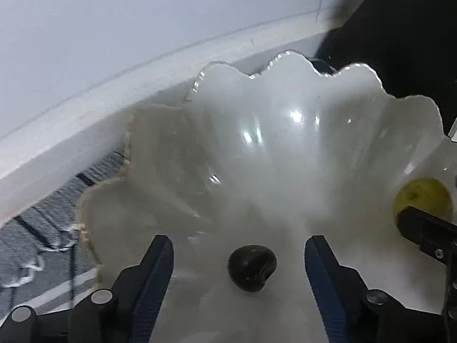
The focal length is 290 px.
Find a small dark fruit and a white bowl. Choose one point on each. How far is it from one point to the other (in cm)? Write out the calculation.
Small dark fruit: at (251, 266), depth ≈ 16.0 cm
White bowl: at (290, 110), depth ≈ 21.8 cm
Gap in the image plane ≈ 10.5 cm
Depth gap = 21.8 − 16.0 = 5.8 cm
Total distance = √(gap in the image plane² + depth gap²) = √(10.5² + 5.8²) = 12.0 cm
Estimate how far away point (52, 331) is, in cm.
6.3
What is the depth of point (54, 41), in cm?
14.4
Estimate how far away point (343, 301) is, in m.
0.08
